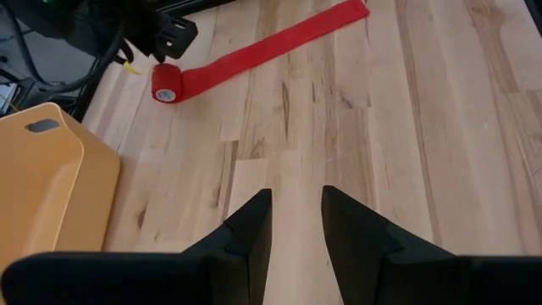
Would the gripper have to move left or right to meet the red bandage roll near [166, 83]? Left.
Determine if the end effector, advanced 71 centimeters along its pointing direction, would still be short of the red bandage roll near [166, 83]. Nope.
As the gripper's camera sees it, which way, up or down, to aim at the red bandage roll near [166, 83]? Up.
